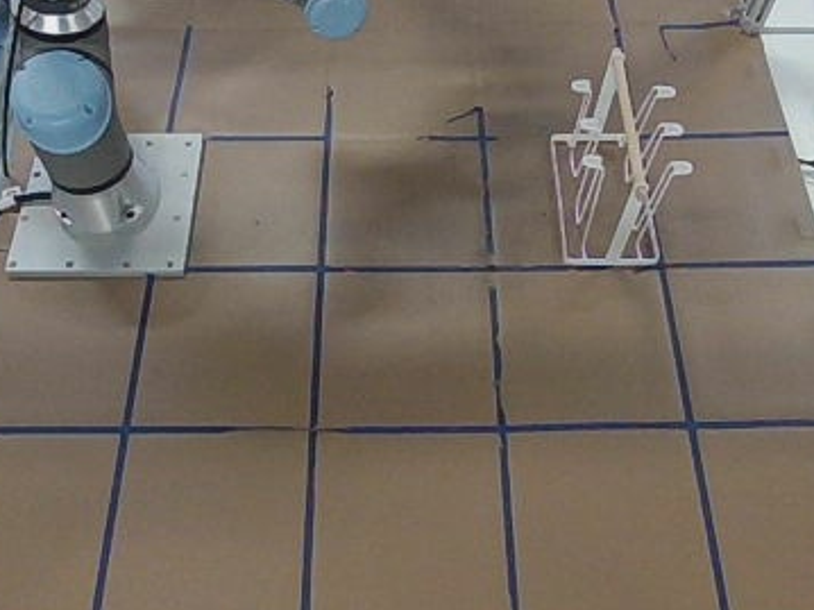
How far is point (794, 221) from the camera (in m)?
1.21
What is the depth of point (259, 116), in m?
1.32
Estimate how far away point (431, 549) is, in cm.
98.8
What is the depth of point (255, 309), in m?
1.15
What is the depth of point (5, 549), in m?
0.99
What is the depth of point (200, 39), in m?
1.41
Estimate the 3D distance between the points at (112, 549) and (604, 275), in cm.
73.2
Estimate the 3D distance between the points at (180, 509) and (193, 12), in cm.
86.6
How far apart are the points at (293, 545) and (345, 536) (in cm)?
6.2
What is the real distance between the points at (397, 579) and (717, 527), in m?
0.38
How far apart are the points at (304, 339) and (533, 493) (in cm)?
36.1
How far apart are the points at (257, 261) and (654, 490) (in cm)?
61.2
